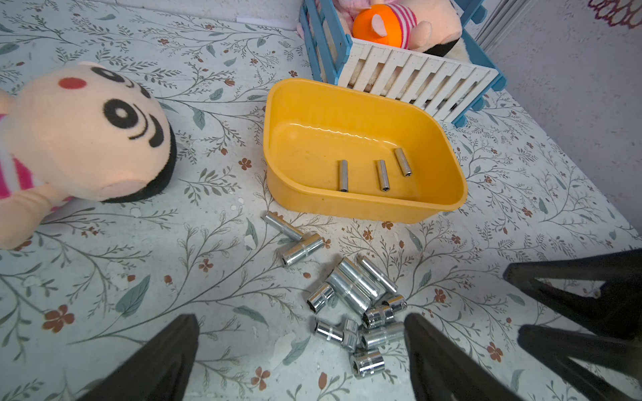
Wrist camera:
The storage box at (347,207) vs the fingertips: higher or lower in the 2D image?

higher

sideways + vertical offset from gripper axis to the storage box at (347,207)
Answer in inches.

right 1.8 and down 1.1

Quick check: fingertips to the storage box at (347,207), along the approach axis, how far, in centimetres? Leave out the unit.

14.8

